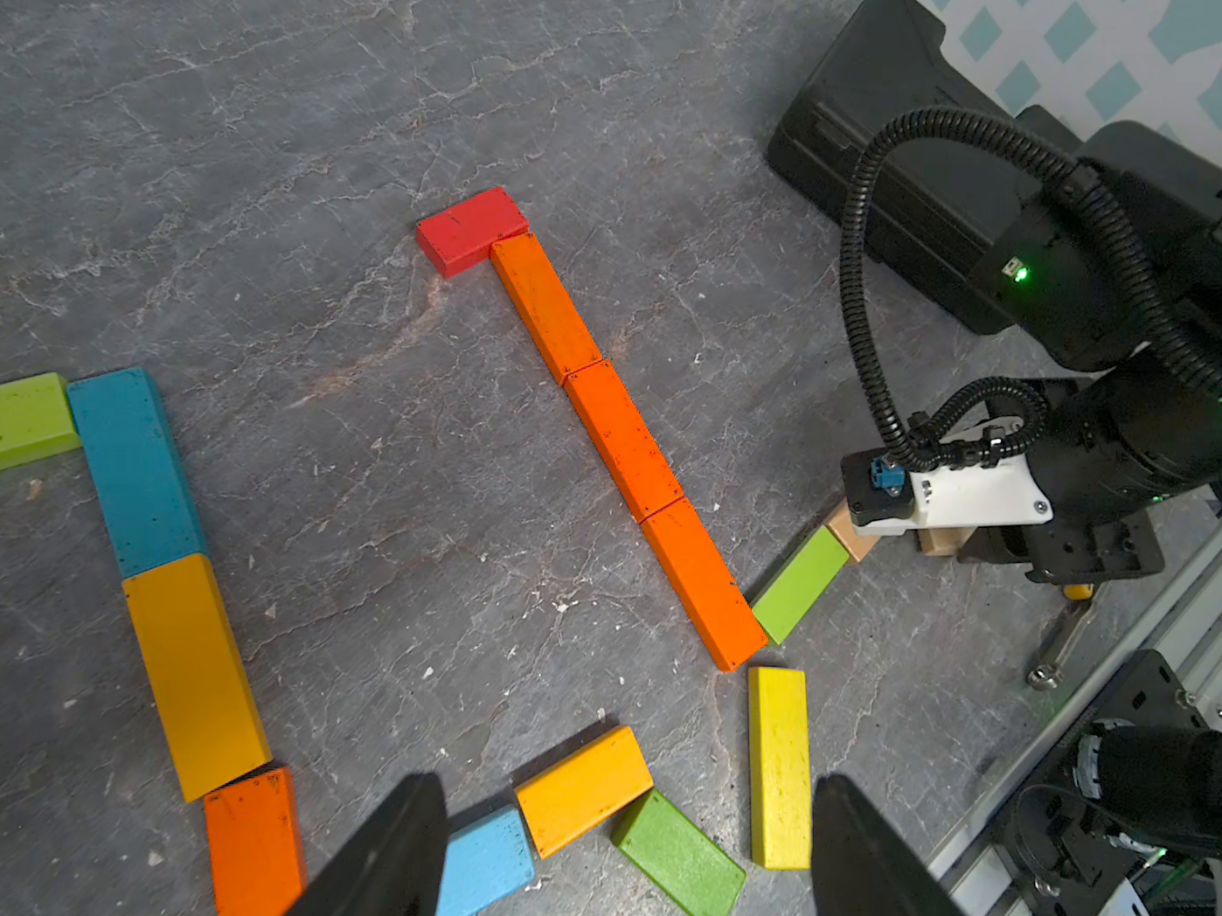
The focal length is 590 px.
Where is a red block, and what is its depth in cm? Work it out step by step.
Location: (455, 236)
Endpoints: (426, 254), (517, 207)
Apparent size = sqrt((517 - 426)^2 + (254 - 207)^2) = 102 px
True size ≈ 6.3 cm
Distance from the camera = focal length * true size / apparent size = 590 * 6.3 / 102 = 36.4 cm
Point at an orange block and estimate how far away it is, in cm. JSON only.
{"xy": [677, 534], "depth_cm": 32.6}
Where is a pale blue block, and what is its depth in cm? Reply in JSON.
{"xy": [485, 873], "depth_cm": 25.0}
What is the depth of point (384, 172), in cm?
35.9
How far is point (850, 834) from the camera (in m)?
0.079
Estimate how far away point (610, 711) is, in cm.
29.9
